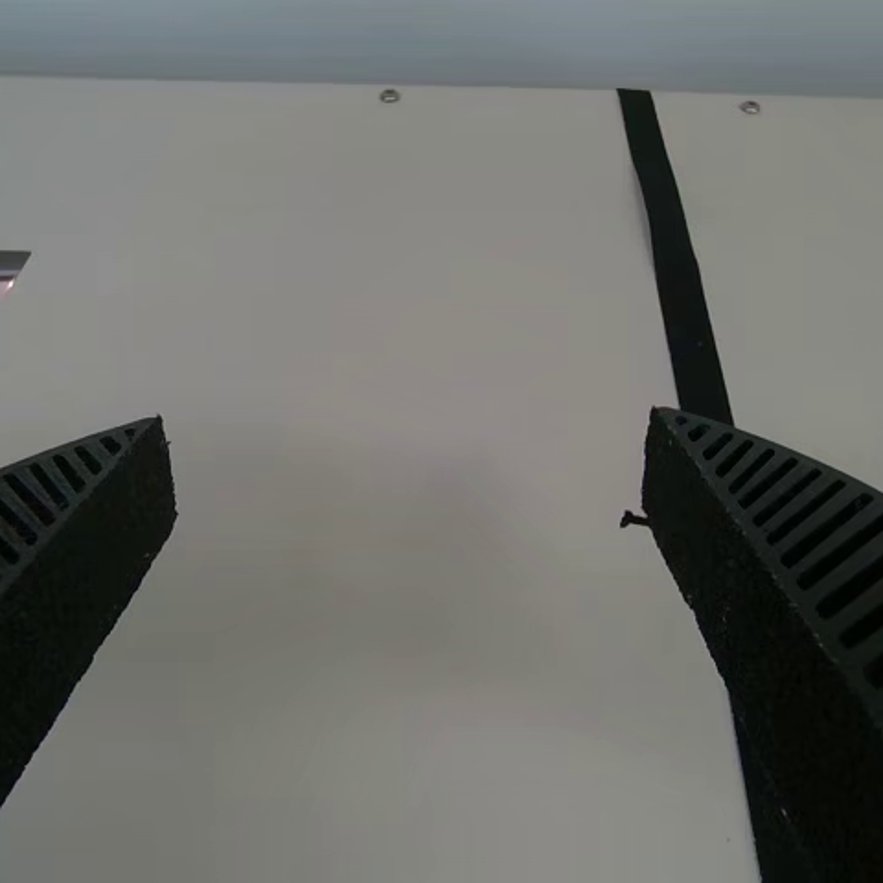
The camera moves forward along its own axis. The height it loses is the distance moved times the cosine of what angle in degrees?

36°

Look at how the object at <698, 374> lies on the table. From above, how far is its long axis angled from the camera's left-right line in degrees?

87°

